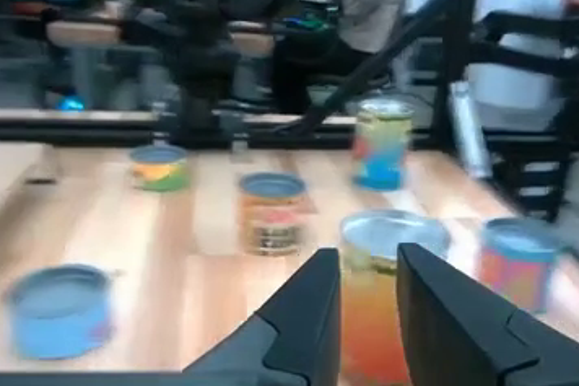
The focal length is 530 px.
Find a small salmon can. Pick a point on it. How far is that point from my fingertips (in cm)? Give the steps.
Where the fingertips would meet: at (366, 268), depth ~ 11.0 cm
Small salmon can: at (519, 253), depth ~ 41.0 cm
Forward = object depth - fingertip depth = 41.0 - 11.0 = 30.0 cm
Right of the fingertips ~ 14.8 cm
Down from the fingertips ~ 4.1 cm
Distance = sqrt(forward**2 + right**2 + down**2) = sqrt(30.0**2 + 14.8**2 + 4.1**2) = 33.7 cm
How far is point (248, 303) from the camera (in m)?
0.414
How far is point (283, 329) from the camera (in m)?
0.068
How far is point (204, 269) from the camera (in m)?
0.456
